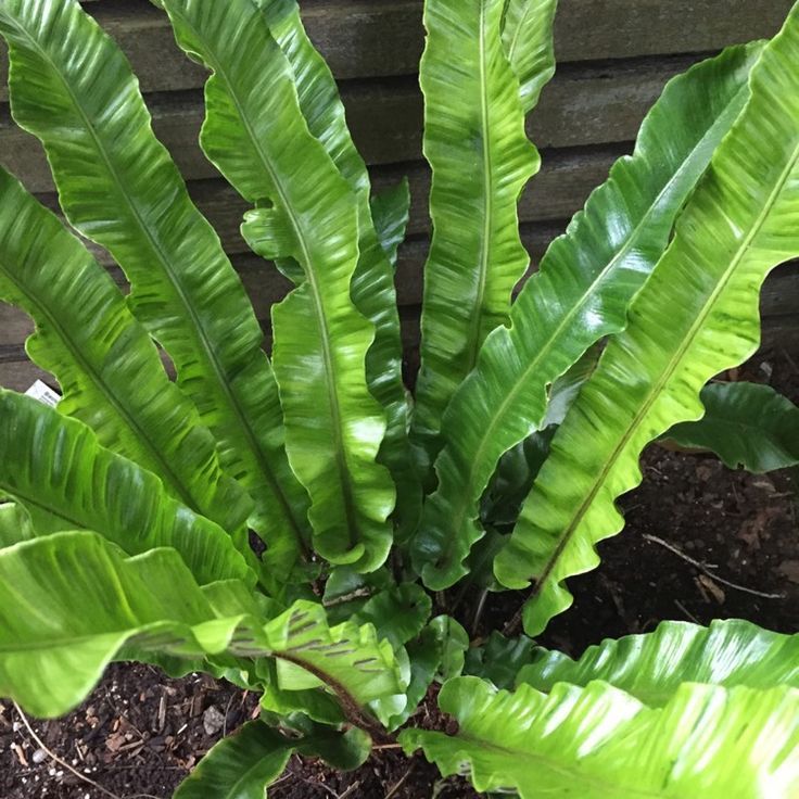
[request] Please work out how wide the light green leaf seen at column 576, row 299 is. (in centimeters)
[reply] 5.4
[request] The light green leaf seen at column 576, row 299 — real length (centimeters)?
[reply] 32.5
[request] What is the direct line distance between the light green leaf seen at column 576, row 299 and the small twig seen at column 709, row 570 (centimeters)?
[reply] 31.5
